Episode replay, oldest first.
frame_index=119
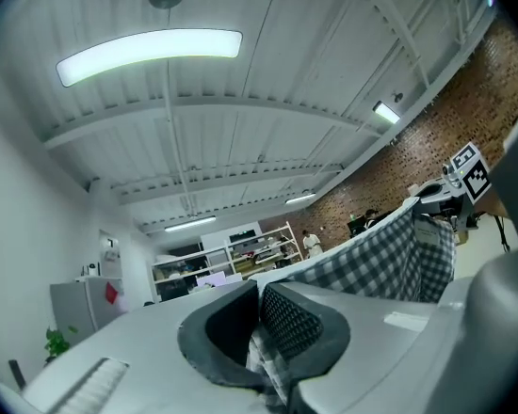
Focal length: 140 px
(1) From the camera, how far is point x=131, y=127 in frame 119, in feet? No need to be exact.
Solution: 3 ft
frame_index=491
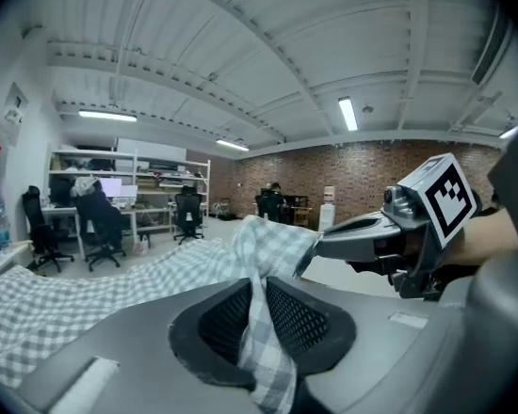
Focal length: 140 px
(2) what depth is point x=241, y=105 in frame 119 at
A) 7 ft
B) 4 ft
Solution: B) 4 ft
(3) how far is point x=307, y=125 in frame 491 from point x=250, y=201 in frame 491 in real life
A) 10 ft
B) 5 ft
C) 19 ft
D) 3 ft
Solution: A) 10 ft
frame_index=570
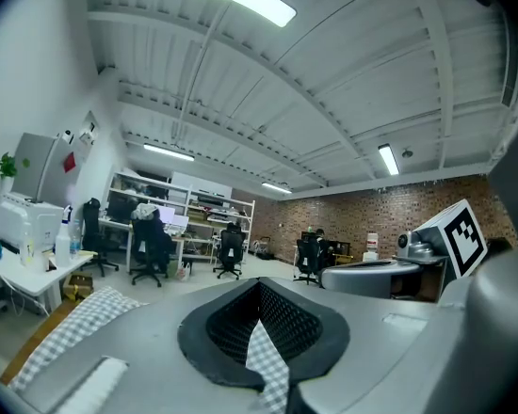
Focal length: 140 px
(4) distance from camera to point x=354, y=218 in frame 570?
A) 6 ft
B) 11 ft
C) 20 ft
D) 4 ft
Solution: B) 11 ft
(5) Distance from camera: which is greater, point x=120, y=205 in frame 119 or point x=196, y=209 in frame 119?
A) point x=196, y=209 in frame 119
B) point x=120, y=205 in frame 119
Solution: A) point x=196, y=209 in frame 119
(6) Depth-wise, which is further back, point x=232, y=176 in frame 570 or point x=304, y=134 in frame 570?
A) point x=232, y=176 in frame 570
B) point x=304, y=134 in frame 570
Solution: A) point x=232, y=176 in frame 570
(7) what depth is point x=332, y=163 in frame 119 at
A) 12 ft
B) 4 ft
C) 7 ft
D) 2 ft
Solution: A) 12 ft
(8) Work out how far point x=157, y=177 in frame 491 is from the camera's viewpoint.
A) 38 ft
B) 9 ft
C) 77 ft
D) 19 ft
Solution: B) 9 ft
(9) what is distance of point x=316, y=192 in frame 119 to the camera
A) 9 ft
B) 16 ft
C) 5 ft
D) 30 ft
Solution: B) 16 ft
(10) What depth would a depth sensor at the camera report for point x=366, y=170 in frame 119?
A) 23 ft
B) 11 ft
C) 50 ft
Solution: B) 11 ft
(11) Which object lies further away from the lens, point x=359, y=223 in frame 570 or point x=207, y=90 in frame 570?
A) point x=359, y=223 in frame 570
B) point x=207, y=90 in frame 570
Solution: A) point x=359, y=223 in frame 570
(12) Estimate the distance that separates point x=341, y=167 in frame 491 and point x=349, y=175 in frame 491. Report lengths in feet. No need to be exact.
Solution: 1 ft
